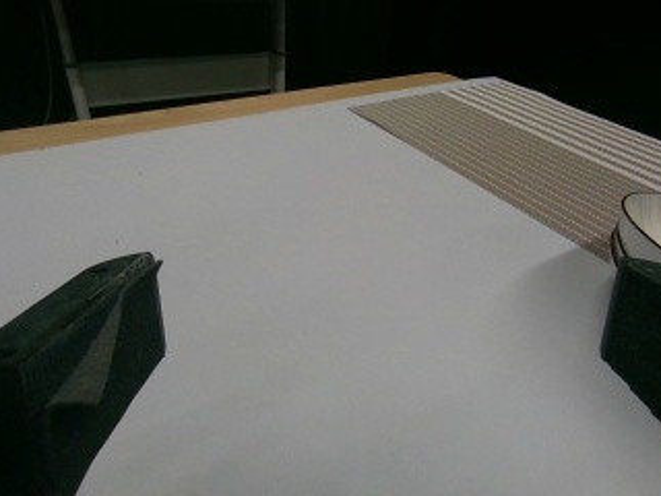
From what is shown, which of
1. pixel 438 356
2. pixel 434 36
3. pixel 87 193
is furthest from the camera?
pixel 434 36

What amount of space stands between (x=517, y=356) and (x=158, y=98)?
1.699m

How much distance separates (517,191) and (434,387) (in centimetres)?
23.2

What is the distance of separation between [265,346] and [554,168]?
13.47 inches

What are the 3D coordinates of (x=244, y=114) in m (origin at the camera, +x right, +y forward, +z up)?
(-0.091, 0.480, 0.142)

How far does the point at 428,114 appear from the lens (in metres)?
0.510

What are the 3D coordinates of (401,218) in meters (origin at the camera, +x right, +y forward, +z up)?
(0.053, 0.336, 0.022)

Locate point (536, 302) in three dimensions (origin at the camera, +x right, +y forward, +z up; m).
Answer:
(0.126, 0.273, -0.034)

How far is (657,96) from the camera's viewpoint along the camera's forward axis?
0.766m

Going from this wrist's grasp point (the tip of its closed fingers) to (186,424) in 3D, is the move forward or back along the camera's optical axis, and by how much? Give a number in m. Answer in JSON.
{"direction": "forward", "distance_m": 0.076}

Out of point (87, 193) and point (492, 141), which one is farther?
point (492, 141)

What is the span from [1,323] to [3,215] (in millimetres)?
107

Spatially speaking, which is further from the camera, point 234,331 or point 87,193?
point 87,193

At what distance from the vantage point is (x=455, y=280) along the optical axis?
0.284 meters

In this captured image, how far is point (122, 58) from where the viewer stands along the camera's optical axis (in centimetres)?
151.9

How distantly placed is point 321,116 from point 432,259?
24.6 centimetres

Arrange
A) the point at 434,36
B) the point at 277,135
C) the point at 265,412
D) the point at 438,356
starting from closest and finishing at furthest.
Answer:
1. the point at 265,412
2. the point at 438,356
3. the point at 277,135
4. the point at 434,36

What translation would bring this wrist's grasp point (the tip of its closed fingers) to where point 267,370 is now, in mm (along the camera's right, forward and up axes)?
(-41, 102, -51)

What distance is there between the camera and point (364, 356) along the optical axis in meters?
0.228

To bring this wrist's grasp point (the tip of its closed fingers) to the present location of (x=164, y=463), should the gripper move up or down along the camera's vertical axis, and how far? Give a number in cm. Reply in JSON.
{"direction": "down", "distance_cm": 7.7}

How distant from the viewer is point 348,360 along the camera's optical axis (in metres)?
0.224

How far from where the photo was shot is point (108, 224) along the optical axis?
11.74 inches

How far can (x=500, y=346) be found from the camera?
0.792ft

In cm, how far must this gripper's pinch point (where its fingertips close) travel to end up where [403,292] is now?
16.1

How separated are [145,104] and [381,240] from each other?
62.80 inches

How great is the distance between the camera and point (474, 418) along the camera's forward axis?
8.03 inches

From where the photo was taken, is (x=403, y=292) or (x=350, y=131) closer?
(x=403, y=292)
